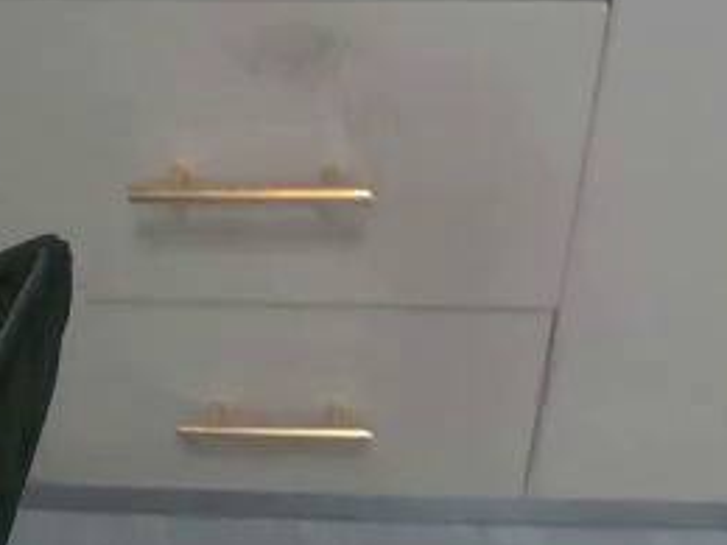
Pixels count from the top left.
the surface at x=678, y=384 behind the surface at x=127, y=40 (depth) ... 196 mm
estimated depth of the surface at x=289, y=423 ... 777 mm
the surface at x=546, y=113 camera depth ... 580 mm
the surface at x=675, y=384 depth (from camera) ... 745 mm
